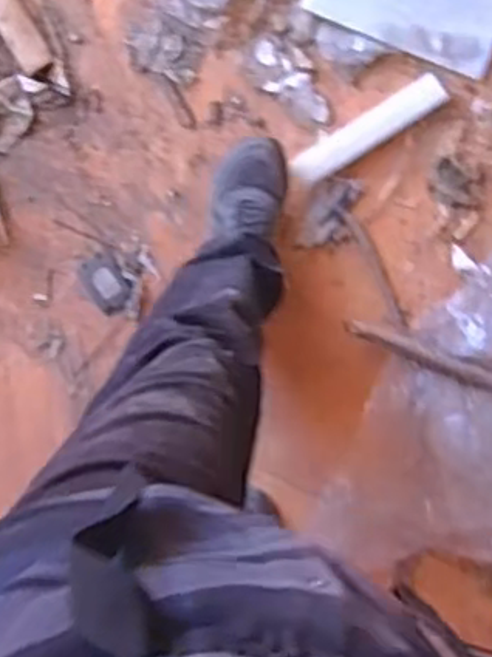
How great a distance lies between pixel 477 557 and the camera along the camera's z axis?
4.436 feet

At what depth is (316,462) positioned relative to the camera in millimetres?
1342

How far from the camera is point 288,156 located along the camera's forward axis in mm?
1316

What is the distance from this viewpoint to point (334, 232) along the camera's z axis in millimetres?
1327

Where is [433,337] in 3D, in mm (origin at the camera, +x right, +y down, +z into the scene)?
(253, 7, 1326)

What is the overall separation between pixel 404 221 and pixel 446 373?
21.0 cm

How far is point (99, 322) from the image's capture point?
1356 mm

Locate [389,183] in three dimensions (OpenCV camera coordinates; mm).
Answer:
(200, -205, 1323)

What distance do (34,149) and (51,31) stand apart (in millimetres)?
174

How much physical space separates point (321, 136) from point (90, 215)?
13.72 inches

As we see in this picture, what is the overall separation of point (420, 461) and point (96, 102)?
0.665 metres

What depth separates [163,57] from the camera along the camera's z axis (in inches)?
51.71

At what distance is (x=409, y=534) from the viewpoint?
1.348 m

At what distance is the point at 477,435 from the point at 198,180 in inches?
20.06

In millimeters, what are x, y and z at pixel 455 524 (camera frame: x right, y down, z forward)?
(275, 249, 1347)

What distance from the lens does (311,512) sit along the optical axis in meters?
1.333

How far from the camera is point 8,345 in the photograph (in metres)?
1.376

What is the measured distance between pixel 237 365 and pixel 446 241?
53.1 cm
